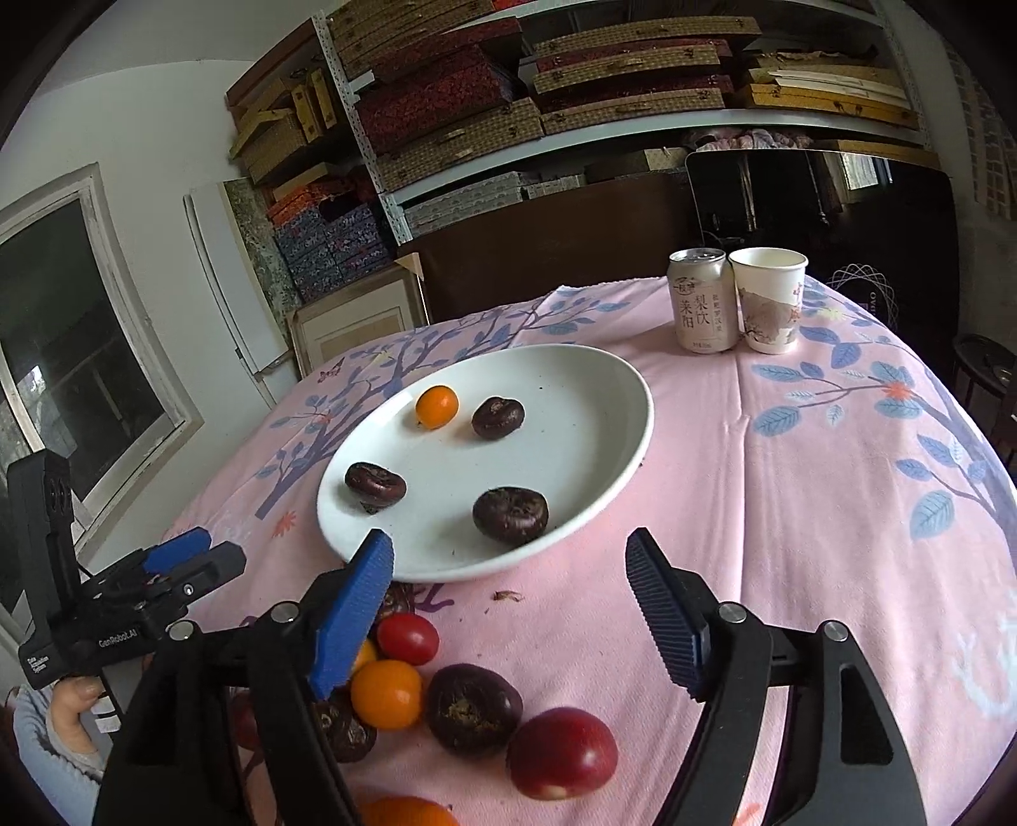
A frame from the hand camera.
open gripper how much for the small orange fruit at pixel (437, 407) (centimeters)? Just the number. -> 4.2
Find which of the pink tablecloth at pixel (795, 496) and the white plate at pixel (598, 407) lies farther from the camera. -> white plate
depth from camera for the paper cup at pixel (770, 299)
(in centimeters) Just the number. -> 25.6
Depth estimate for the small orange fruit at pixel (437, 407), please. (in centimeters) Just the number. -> 33.9
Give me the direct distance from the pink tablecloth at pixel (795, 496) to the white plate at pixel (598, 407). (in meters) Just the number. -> 0.161
